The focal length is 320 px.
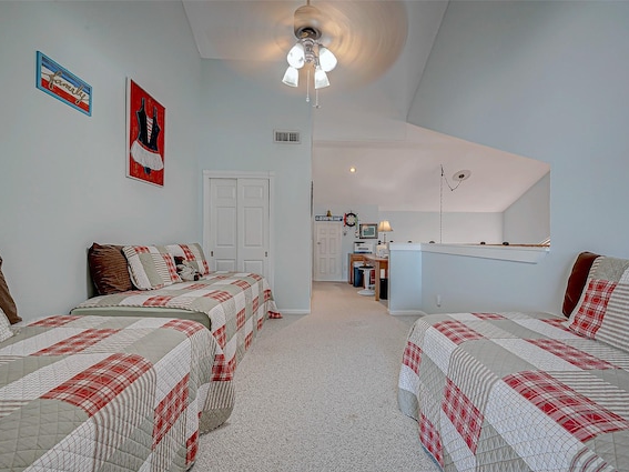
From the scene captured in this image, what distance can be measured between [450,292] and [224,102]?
3697mm

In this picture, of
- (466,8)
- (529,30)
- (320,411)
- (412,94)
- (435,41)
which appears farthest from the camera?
(412,94)

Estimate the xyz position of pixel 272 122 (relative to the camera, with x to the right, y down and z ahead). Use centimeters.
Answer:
(-56, -151, 424)

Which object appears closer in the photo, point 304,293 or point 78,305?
point 78,305

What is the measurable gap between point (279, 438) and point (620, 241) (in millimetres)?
2051

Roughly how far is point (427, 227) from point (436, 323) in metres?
6.66

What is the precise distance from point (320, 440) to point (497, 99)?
9.27ft

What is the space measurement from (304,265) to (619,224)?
322 cm

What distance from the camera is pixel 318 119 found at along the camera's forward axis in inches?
185

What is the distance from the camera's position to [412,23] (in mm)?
3617

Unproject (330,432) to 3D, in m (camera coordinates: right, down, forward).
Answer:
(0.08, 1.04, 1.67)

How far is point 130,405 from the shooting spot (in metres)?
1.00

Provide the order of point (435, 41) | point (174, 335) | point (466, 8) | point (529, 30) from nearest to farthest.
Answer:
1. point (174, 335)
2. point (529, 30)
3. point (466, 8)
4. point (435, 41)

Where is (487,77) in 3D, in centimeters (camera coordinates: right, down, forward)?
(153, -140, 276)

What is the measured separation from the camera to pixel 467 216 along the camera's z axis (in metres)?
7.81

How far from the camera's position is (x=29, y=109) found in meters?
1.81

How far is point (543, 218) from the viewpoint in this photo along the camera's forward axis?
6316 mm

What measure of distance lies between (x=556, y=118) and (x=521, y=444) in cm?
199

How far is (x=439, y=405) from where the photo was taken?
4.57ft

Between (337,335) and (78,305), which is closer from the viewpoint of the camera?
(78,305)

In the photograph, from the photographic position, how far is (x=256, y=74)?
422 cm

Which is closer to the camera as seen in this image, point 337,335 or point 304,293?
point 337,335

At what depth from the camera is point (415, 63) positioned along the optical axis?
408 centimetres
